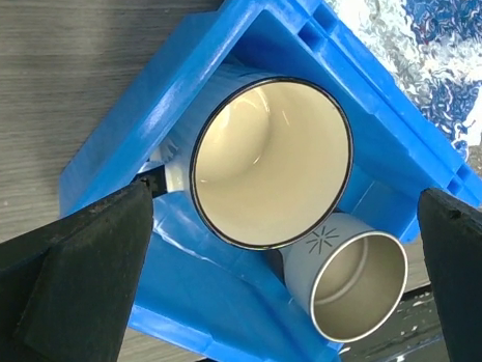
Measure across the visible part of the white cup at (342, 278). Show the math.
True size ~ 7.5 cm
Endpoints: (304, 306), (398, 240)
Apparent size = sqrt((398 - 304)**2 + (306 - 240)**2) = 115 px
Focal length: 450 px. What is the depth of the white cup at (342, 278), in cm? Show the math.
Distance = focal length * true size / apparent size = 450 * 7.5 / 115 = 29.3 cm
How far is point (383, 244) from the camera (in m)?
0.304
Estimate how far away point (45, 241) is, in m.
0.093
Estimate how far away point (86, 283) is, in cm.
10.1
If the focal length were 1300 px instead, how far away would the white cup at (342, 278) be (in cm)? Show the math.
Distance = focal length * true size / apparent size = 1300 * 7.5 / 115 = 84.8 cm
